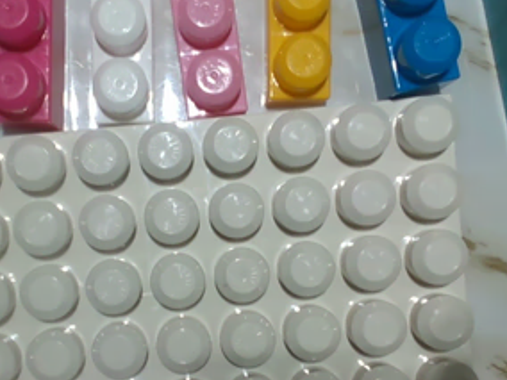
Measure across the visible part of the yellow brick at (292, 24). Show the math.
Real size: about 3.0 cm
Edge pixels: (268, 24), (329, 24)
Apparent size = 329 - 268 = 61 px
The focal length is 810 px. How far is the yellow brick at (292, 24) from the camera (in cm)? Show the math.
Depth = focal length * real size / apparent size = 810 * 3.0 / 61 = 39.8 cm
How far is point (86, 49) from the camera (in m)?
0.419
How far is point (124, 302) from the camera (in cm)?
39.4
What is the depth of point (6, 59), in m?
0.372
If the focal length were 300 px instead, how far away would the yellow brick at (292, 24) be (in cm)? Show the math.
Depth = focal length * real size / apparent size = 300 * 3.0 / 61 = 14.8 cm
